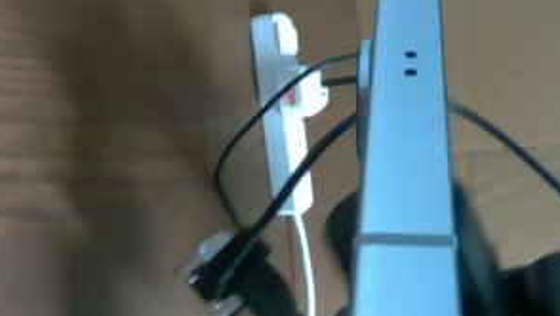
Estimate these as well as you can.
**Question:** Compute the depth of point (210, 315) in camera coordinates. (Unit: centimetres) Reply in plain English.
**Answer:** From the viewpoint of this photo, point (210, 315) is 52.0 centimetres away.

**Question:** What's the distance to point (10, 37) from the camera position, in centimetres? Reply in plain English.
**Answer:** From where the picture was taken, point (10, 37) is about 35.3 centimetres away.

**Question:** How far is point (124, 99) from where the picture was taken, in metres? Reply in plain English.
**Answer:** Relative to the camera, point (124, 99) sits at a depth of 0.438 metres.

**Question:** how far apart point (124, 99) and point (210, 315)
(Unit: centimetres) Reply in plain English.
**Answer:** The real-world distance between point (124, 99) and point (210, 315) is approximately 19.0 centimetres.

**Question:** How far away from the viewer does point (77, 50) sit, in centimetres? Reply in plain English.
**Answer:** The camera is separated from point (77, 50) by 40.0 centimetres.

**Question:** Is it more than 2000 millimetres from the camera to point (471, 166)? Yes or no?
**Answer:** No.

